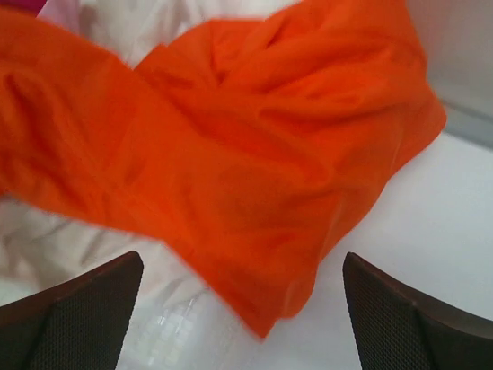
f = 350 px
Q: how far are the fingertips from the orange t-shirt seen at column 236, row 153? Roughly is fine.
92mm

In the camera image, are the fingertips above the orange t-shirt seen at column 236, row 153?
no

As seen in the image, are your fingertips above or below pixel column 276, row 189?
below

